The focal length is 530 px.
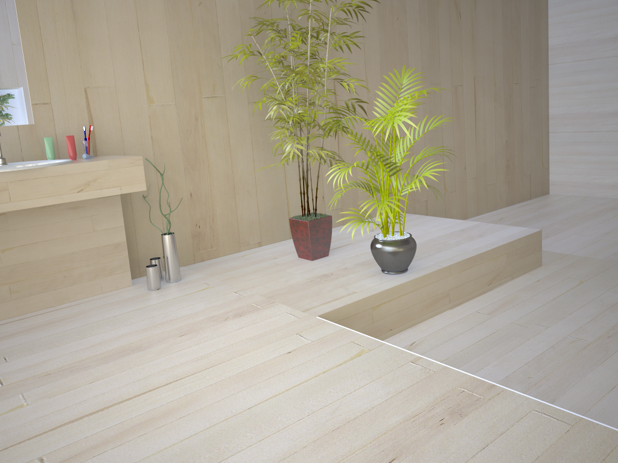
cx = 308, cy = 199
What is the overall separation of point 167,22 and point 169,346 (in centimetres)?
204

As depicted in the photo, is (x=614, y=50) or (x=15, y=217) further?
(x=614, y=50)

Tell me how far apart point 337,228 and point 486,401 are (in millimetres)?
2695

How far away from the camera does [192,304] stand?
2.76m

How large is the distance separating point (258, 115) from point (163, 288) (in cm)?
140

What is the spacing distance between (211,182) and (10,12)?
148 centimetres

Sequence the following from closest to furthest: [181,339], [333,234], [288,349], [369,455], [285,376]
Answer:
[369,455] < [285,376] < [288,349] < [181,339] < [333,234]

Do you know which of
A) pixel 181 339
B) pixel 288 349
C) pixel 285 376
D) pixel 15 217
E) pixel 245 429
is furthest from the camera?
pixel 15 217

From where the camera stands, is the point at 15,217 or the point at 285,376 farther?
the point at 15,217

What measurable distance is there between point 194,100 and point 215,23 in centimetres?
54

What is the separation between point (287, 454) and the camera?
1468 millimetres

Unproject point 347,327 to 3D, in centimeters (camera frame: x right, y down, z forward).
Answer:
(19, 62, 259)

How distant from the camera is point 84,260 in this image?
2969 mm

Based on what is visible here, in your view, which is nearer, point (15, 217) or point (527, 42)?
point (15, 217)

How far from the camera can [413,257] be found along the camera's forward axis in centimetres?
297

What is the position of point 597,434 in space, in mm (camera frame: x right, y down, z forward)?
(784, 639, 1451)

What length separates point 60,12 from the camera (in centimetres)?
292

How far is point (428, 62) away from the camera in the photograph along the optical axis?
4.92 metres

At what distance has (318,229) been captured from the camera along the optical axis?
3.37 metres

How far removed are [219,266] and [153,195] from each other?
61 centimetres

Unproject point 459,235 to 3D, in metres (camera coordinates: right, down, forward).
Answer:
(1.06, 0.25, 3.75)

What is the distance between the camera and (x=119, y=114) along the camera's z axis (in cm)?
317

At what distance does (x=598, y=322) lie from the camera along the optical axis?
2.77 m
